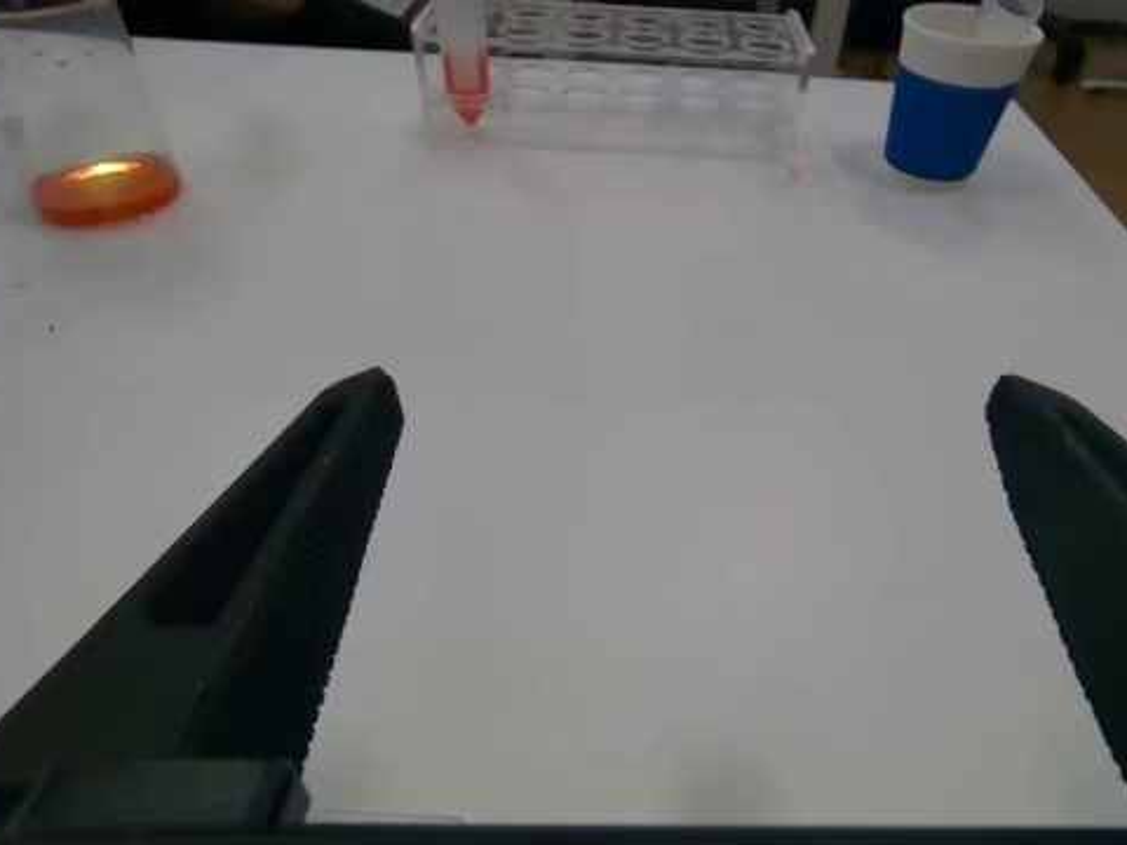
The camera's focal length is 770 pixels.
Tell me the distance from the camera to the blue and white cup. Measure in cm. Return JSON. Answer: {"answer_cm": 43.3}
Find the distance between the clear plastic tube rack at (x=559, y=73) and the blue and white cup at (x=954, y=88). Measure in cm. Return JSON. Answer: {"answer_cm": 23.4}
